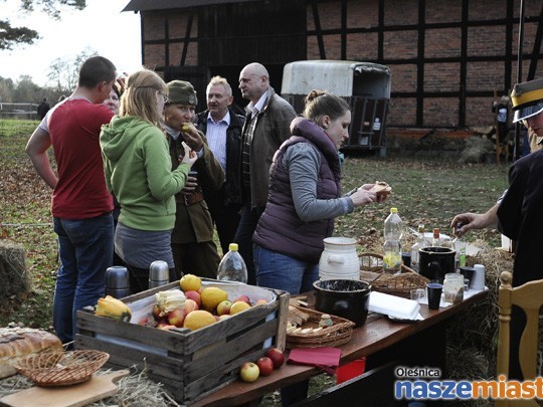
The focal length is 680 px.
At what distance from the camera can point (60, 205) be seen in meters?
3.96

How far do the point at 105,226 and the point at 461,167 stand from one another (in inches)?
530

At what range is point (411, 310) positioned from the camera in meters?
2.93

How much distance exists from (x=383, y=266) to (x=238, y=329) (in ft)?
5.25

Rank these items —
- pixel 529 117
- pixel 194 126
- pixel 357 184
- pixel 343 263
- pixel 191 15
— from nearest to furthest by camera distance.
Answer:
1. pixel 343 263
2. pixel 529 117
3. pixel 194 126
4. pixel 357 184
5. pixel 191 15

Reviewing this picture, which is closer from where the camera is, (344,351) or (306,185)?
(344,351)

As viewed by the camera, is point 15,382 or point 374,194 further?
point 374,194

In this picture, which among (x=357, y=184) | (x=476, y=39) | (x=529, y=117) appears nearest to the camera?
(x=529, y=117)

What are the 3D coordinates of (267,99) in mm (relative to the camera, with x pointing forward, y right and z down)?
(4781, -25, -732)

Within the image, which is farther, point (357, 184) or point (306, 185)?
point (357, 184)

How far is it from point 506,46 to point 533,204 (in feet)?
54.6

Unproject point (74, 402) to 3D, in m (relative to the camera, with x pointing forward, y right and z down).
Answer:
(1.83, -0.53, 0.54)

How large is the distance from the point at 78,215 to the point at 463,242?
88.7 inches

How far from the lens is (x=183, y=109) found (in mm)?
4413

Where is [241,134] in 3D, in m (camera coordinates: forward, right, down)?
(5.03, -0.22, -0.52)

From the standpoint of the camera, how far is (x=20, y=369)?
2.02 m

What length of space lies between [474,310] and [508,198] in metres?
1.15

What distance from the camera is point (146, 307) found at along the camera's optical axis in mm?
2414

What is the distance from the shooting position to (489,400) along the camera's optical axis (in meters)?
3.84

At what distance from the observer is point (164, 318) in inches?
91.6

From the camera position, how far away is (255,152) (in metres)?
4.71

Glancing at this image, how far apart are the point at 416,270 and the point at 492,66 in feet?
53.1

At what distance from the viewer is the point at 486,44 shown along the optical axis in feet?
60.6
